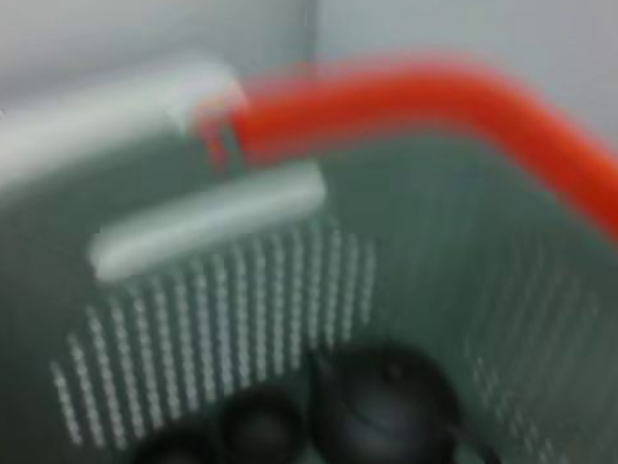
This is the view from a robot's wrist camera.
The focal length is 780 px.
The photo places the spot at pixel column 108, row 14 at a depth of 64.5 cm.
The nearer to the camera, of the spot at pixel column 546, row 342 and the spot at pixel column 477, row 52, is the spot at pixel column 546, row 342.
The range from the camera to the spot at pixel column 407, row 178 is 37.2 cm.
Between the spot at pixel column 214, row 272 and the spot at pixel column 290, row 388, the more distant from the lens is the spot at pixel column 290, row 388.
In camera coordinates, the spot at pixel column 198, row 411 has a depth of 42.4 cm.
